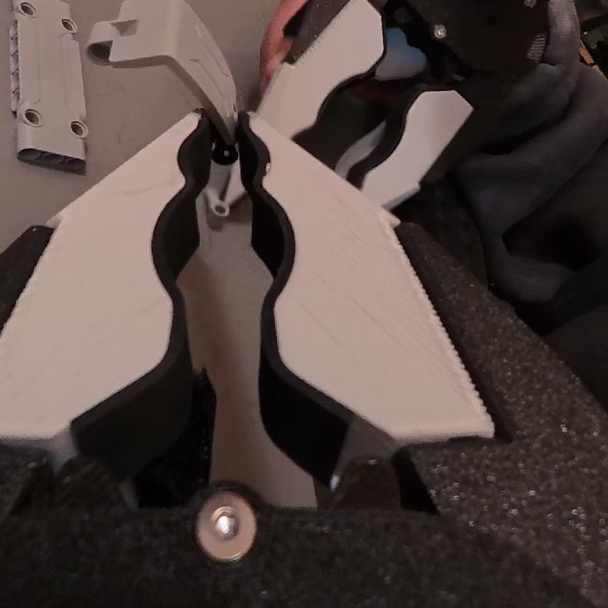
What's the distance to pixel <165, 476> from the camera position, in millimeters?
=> Close to 170 mm.
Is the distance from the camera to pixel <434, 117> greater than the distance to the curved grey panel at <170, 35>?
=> yes
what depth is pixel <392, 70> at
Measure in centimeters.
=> The depth is 24.0 cm.
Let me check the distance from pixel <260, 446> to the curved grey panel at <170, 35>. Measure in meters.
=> I get 0.140 m.
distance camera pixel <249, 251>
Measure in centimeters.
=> 23.3 cm.
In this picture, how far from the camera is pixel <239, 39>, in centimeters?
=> It's roughly 28.9 cm from the lens.
